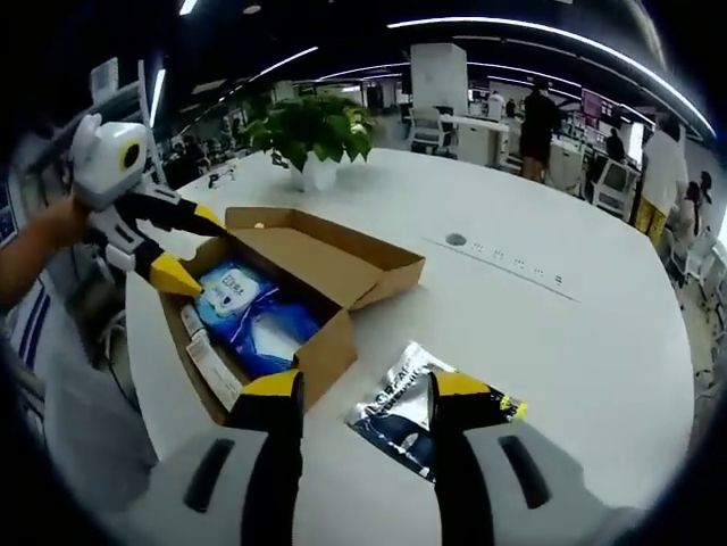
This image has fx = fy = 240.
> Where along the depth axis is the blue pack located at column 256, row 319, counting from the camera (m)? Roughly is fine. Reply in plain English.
The camera is 0.26 metres from the blue pack located at column 256, row 319.
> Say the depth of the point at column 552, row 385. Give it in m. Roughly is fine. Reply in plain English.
It's about 0.19 metres away.
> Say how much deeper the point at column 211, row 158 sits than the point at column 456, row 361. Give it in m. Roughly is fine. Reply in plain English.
Just about 4.10 metres.
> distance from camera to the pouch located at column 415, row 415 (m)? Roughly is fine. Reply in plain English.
0.20 metres or so.
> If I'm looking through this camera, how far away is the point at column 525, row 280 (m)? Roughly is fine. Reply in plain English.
The camera is 0.33 metres from the point at column 525, row 280.
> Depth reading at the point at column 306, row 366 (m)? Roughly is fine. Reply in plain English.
0.19 metres or so.
